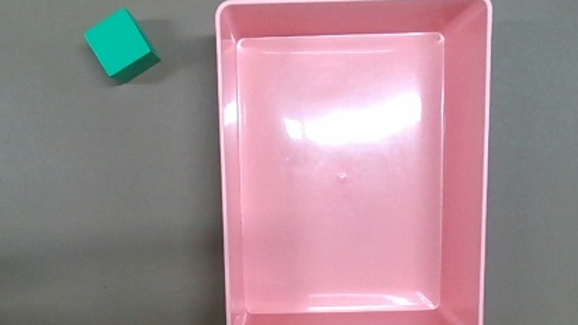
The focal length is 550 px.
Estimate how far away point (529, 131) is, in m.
0.577
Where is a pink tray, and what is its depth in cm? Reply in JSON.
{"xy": [355, 97], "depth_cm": 57.5}
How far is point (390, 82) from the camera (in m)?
0.571
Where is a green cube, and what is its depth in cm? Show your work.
Pixel: (117, 41)
Edge pixels: (99, 61), (143, 33)
Size in the image = sqrt((143 - 99)^2 + (61 - 33)^2) = 52 px
True size: about 5.1 cm
Depth = focal length * true size / size in the image = 550 * 5.1 / 52 = 53.9 cm
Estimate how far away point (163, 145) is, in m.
0.588
